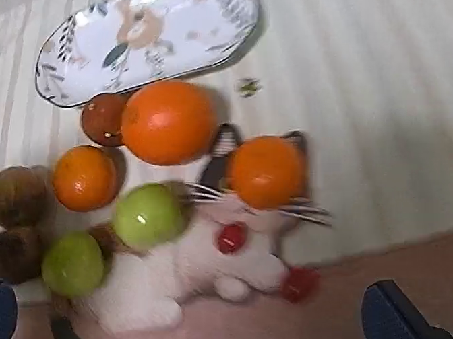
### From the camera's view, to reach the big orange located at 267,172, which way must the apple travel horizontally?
right

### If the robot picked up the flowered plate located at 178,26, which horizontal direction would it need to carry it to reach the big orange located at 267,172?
right

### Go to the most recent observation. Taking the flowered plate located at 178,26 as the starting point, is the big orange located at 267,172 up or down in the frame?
down

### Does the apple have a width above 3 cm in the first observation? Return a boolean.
true

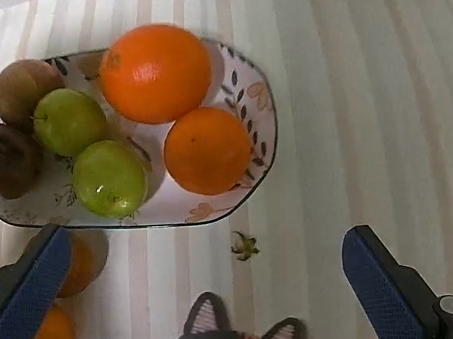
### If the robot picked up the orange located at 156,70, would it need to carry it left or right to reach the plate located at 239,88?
right

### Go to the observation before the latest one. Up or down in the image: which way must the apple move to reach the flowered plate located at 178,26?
up

